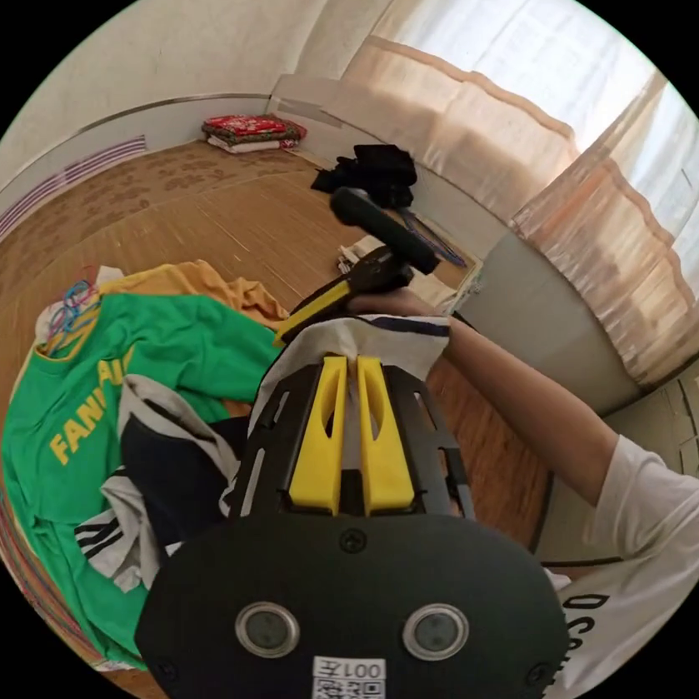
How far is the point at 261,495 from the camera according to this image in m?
0.06

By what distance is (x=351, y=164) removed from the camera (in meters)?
1.00

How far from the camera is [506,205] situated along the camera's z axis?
923 mm

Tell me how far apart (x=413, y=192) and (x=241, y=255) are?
1064 mm

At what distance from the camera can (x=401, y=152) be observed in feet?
3.27

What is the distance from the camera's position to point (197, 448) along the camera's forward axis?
261mm

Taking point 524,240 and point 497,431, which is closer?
point 524,240

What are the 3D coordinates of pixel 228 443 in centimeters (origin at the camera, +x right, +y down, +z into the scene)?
(-17.6, 13.3, 29.7)

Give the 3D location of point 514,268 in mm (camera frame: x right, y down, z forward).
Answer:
(1007, -511, 1186)

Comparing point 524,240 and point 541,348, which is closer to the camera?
point 524,240

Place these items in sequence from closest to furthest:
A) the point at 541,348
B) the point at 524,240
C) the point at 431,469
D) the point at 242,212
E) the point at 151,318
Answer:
the point at 431,469, the point at 151,318, the point at 242,212, the point at 524,240, the point at 541,348

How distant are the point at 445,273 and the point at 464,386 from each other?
879 millimetres

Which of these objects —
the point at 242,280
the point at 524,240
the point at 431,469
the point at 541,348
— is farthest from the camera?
the point at 541,348

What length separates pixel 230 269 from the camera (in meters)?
0.60

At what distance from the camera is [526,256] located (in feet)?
3.58

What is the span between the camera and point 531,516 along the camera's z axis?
3.714 feet

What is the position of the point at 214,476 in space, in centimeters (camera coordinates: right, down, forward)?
(-18.2, 16.6, 25.6)

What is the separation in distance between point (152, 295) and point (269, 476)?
529mm

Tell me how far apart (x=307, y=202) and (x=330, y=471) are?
1112mm

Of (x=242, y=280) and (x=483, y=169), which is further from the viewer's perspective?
(x=483, y=169)

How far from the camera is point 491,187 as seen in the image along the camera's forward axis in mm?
911

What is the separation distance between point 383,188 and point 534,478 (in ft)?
7.34

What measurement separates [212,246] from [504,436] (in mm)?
1961
